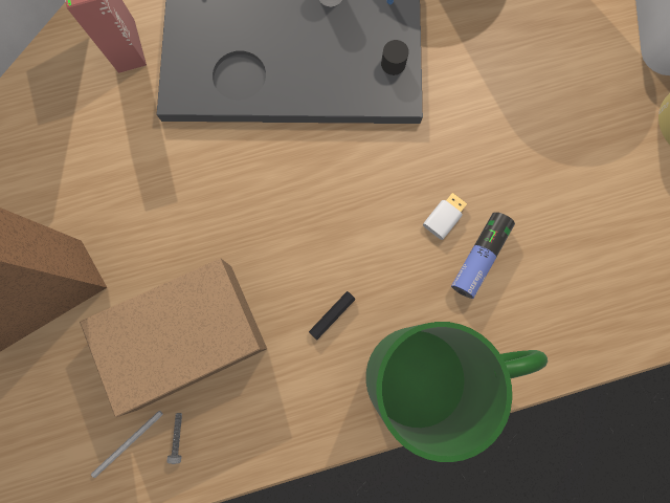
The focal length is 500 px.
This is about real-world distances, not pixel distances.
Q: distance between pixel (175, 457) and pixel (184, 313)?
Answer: 10.2 cm.
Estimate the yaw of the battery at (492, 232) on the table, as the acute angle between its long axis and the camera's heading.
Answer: 31 degrees.
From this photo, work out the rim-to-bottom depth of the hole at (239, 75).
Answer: 0.5 cm.
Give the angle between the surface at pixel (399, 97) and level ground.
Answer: 0 degrees.
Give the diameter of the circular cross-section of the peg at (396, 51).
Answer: 2.0 cm.
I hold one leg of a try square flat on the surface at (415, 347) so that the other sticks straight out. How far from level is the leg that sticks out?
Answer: 90 degrees.
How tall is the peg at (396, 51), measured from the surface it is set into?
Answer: 1.7 cm.
